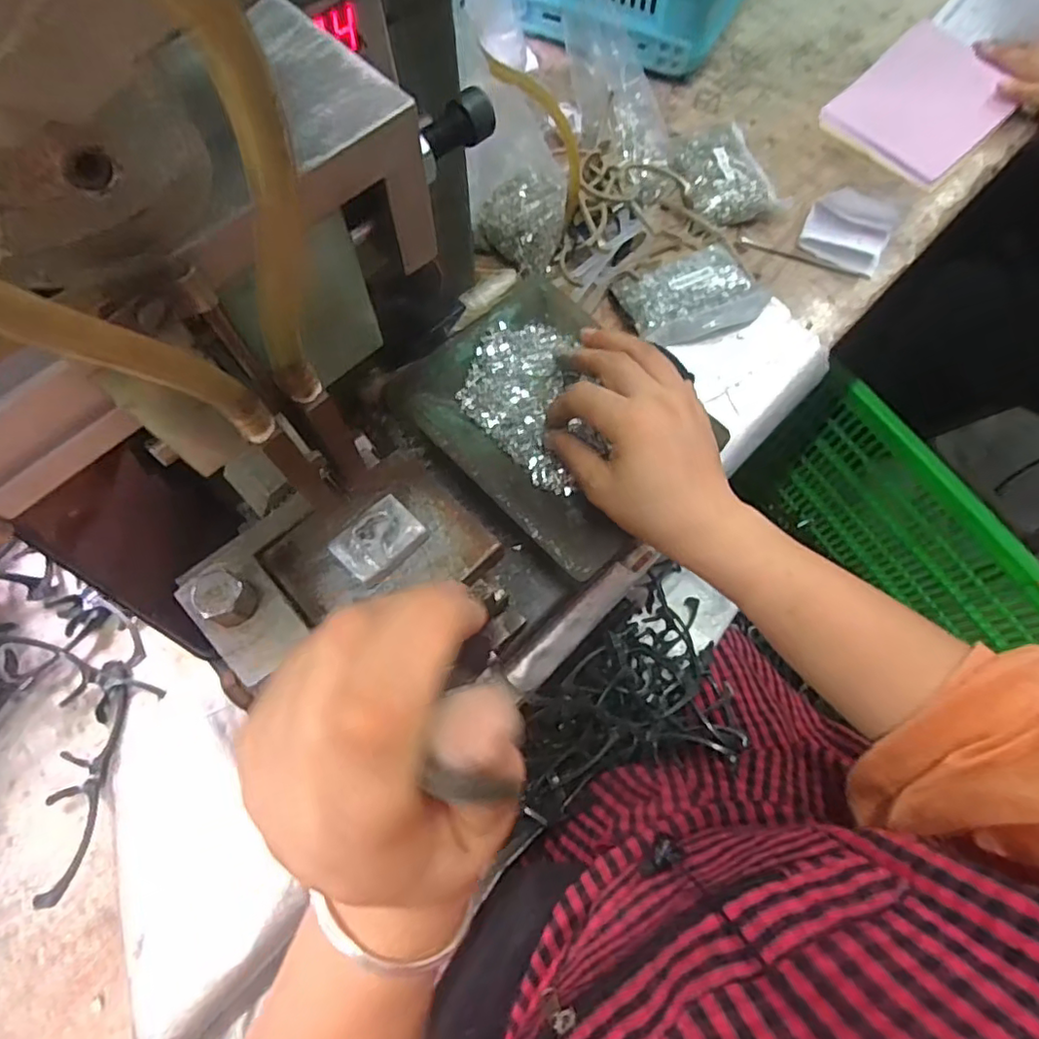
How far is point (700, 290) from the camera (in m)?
0.543
